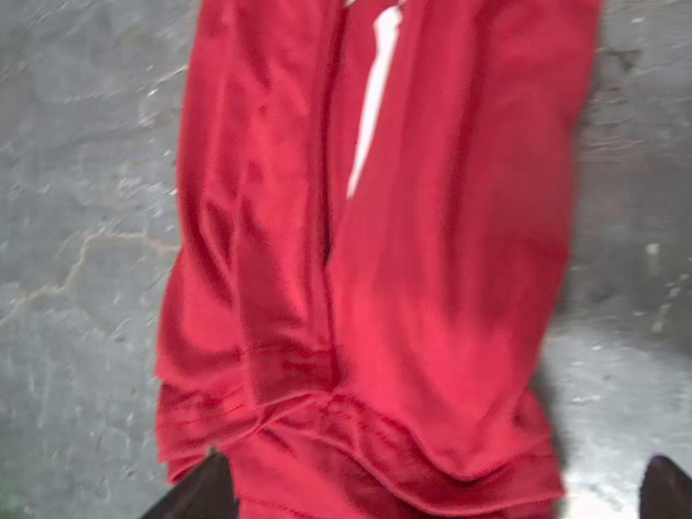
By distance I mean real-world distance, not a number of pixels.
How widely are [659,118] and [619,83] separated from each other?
0.79 inches

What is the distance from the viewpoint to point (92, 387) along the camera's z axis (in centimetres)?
31.7

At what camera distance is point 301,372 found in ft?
0.699

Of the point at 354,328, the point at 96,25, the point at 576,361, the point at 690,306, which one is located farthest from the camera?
the point at 96,25

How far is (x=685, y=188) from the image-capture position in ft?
0.489

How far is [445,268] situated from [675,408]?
0.098 m

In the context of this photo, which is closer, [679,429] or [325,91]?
[679,429]

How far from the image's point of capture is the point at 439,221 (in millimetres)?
188

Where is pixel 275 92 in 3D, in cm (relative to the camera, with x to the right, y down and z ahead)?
(-3.3, -7.9, 23.9)

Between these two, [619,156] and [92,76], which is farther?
[92,76]

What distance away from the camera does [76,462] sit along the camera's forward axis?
0.322m

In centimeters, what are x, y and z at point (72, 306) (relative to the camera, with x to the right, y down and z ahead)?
(-15.9, 2.4, 32.7)

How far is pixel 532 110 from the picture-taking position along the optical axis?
0.170 metres

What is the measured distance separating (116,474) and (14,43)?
27.8 centimetres

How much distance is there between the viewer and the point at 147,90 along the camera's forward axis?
0.971 ft

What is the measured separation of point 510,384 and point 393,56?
141mm

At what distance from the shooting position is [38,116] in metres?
0.347

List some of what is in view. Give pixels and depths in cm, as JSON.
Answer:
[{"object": "hem", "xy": [379, 513], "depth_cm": 19.4}]
